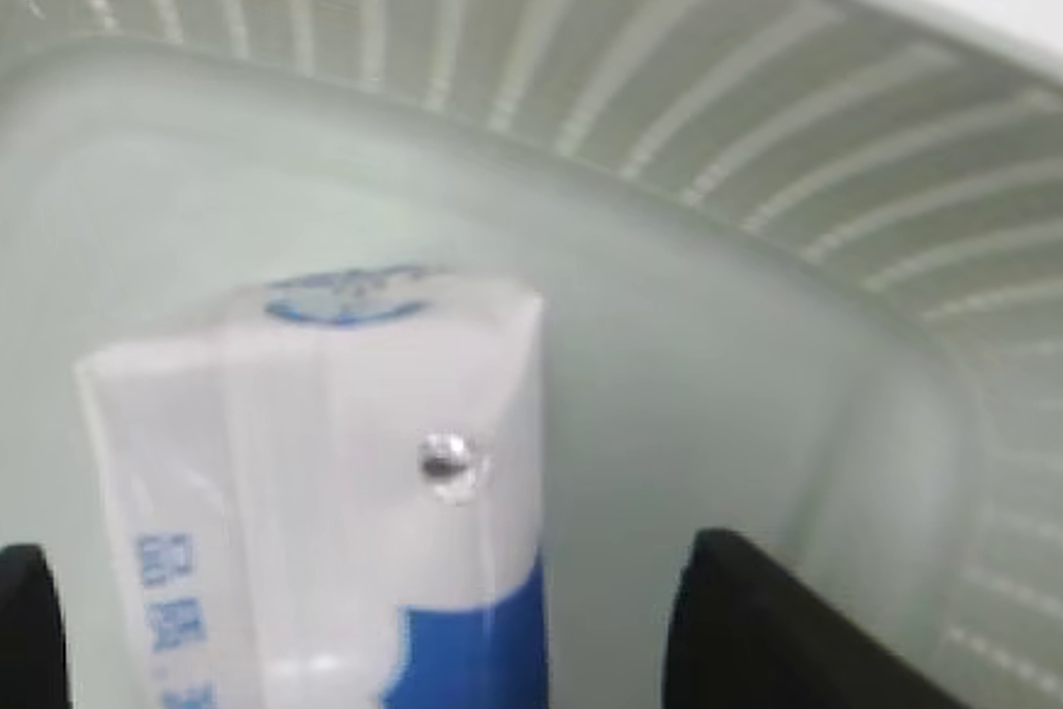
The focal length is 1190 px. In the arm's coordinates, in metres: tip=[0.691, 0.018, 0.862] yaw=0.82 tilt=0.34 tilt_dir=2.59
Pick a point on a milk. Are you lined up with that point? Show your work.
Milk: pixel (332, 578)
Spot straight below the gripper: (371, 635)
Gap right in the image ≈ -0.001 m
Gap up in the image ≈ 0.014 m
Image right, in the arm's axes = (cos(yaw), sin(yaw)) = (cos(0.82), sin(0.82)) = (0.682, 0.731)
Image up, in the arm's axes = (-sin(yaw), cos(yaw)) = (-0.731, 0.682)
Move = gap right × image right + gap up × image up = -0.001 × (0.682, 0.731) + 0.014 × (-0.731, 0.682) = (-0.011, 0.009) m
Goal = tip + move = (0.691, 0.018) + (-0.011, 0.009) = (0.680, 0.027) m
Distance to move = √((-0.011)² + 0.009²) = 0.014 m
Lined up (within 0.02 m)? 0.014 < 0.02, so yes
